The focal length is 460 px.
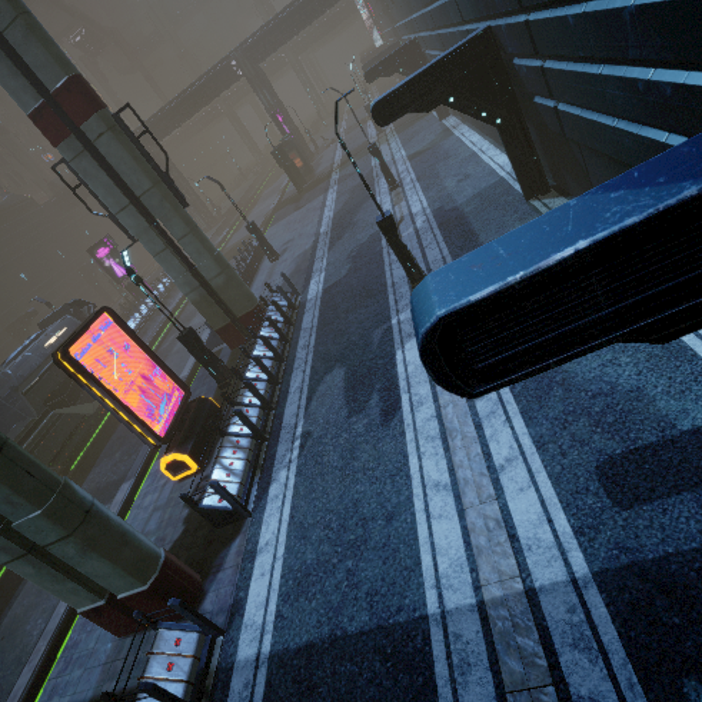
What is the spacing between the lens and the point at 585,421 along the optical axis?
762 cm

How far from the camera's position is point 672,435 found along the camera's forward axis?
6.72m

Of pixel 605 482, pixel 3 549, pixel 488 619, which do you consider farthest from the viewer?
pixel 3 549

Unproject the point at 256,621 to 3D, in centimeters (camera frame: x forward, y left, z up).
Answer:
(805, 167, -472)

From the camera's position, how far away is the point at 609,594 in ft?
18.7

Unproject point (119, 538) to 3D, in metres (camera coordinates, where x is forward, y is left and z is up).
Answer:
(8.06, 4.16, -3.34)

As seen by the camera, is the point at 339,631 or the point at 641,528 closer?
the point at 641,528

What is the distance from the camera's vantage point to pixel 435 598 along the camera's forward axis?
673 centimetres

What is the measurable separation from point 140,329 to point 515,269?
108 feet

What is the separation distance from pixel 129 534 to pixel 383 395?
19.6 ft

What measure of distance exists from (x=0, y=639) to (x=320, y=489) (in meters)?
12.6

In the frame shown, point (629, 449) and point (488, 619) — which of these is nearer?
point (488, 619)

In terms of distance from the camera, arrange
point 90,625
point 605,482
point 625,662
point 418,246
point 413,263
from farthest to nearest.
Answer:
1. point 418,246
2. point 413,263
3. point 90,625
4. point 605,482
5. point 625,662

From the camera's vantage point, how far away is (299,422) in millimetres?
12006

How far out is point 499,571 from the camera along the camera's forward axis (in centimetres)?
653

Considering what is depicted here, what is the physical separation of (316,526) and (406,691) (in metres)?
3.38

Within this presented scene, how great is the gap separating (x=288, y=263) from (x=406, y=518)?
707 inches

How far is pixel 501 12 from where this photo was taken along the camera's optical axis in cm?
1060

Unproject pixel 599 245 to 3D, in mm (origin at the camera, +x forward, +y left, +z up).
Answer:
(2484, -1314, 565)

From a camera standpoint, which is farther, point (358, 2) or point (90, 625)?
point (358, 2)

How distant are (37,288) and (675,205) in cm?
5174

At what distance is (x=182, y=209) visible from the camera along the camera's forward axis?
15478mm

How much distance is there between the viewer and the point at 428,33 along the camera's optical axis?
72.8 feet
